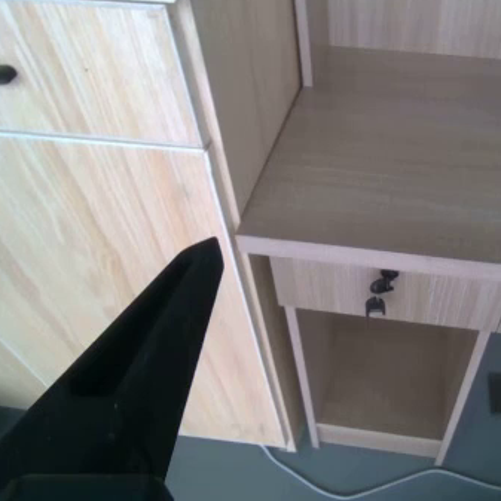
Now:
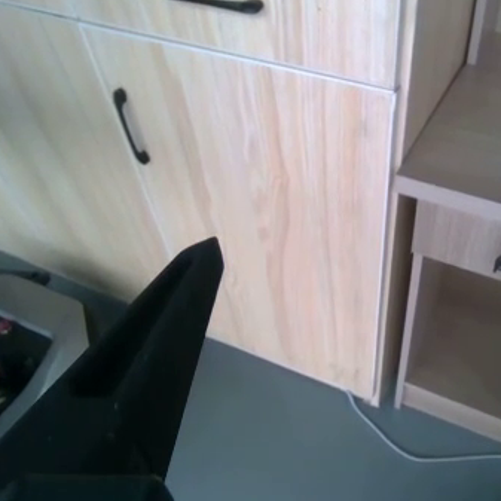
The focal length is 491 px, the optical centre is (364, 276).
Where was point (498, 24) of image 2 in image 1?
[331, 37]
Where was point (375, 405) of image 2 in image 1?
[292, 450]
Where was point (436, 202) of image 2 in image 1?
[287, 256]
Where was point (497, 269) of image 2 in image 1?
[369, 311]
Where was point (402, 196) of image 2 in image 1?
[251, 255]
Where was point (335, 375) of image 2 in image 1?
[240, 433]
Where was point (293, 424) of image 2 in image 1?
[207, 495]
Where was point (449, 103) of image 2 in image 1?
[288, 136]
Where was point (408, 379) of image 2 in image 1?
[318, 420]
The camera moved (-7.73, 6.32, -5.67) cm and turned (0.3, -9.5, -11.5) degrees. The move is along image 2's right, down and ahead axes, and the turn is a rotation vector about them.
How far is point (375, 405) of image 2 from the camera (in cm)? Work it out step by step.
Match in image 1: (292, 450)
Lens distortion: small
Without the rotation = (292, 450) rotated by (-0.3, 9.5, 11.5) degrees = (340, 441)
Parallax in y = 441 - 405 = 36 px
Pixels from centre = 441 - 276 = 165 px
Depth = (focal length * move down - pixels from centre * move ahead) / parallax = (491 * 6.32 - 165 * (-5.67)) / 36 = (3103.12 - (-935.55)) / 36 = 4038.67 / 36 = 112.2 cm
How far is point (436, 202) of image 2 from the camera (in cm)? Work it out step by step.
Match in image 1: (287, 256)
Lens distortion: small
Without the rotation = (287, 256) rotated by (-0.3, 9.5, 11.5) degrees = (374, 252)
Parallax in x = 374 - 436 = -62 px
Pixels from centre = 374 - 364 = 10 px
Depth = (focal length * move right - pixels from centre * move ahead) / parallax = (491 * (-7.73) - 10 * (-5.67)) / (-62) = (-3795.43 - (-56.7)) / (-62) = -3738.73 / (-62) = 60.3 cm
